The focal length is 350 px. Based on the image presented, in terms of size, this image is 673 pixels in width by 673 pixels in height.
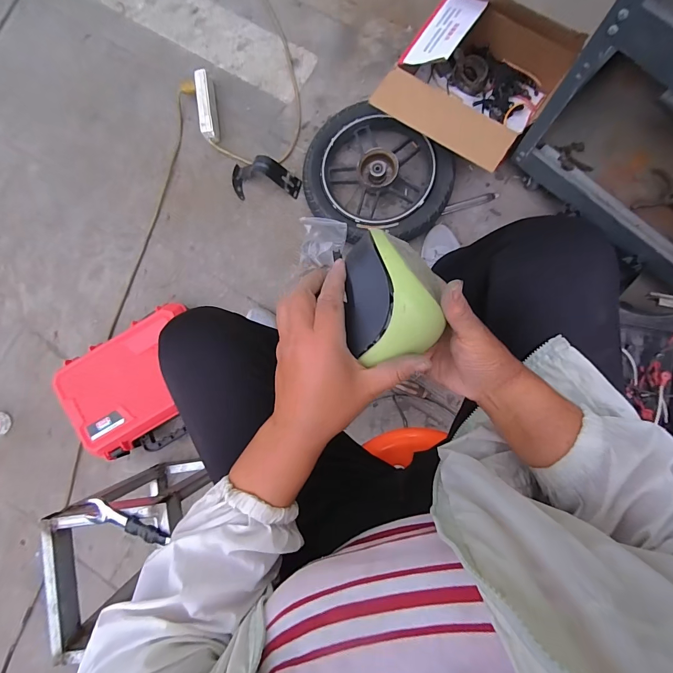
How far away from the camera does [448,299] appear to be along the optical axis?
0.915ft

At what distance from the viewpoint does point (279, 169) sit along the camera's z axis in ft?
2.788

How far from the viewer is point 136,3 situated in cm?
100.3

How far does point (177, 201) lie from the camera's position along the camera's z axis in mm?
955

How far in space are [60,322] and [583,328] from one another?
1196mm

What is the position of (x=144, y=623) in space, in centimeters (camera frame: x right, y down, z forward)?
(-13.8, 20.6, 25.0)

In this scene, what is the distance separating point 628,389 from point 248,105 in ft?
3.809

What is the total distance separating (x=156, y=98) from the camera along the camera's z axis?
96.7 centimetres

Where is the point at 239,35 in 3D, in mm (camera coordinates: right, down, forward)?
(-269, -832, 963)

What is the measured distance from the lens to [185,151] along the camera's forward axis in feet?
3.144

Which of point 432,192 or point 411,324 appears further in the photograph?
point 432,192

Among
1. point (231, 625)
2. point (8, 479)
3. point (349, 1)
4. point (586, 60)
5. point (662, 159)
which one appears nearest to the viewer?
point (231, 625)

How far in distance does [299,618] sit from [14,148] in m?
1.390

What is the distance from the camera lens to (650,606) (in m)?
0.177

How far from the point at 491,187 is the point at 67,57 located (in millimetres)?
1254

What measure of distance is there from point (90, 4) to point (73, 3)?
5.7 cm

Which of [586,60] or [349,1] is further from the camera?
[349,1]

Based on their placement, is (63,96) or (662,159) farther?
(63,96)

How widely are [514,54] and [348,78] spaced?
40.4 cm

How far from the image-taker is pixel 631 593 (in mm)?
185

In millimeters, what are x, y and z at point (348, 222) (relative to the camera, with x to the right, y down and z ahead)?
(29, -268, 820)

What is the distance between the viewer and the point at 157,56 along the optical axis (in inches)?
38.13

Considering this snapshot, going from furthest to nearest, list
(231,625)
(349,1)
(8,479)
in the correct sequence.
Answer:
1. (8,479)
2. (349,1)
3. (231,625)
